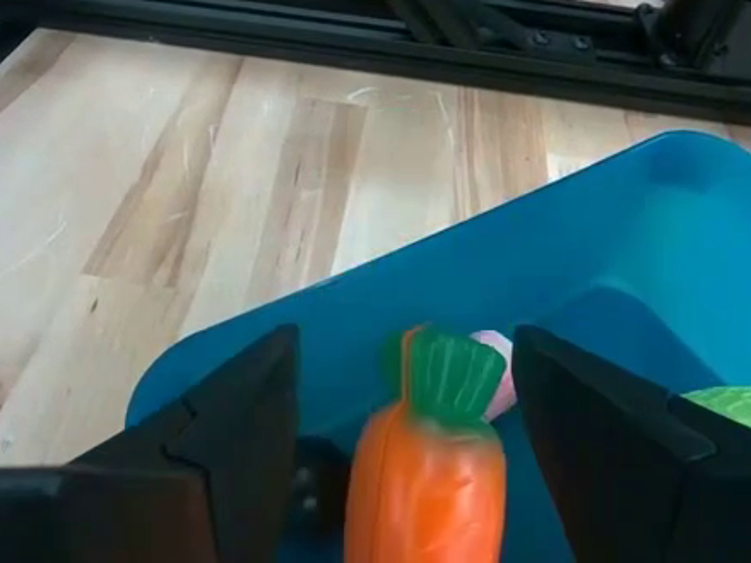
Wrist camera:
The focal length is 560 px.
The left-right offset of the carrot located at [425, 459] with respect to the end effector is 2 millimetres right.
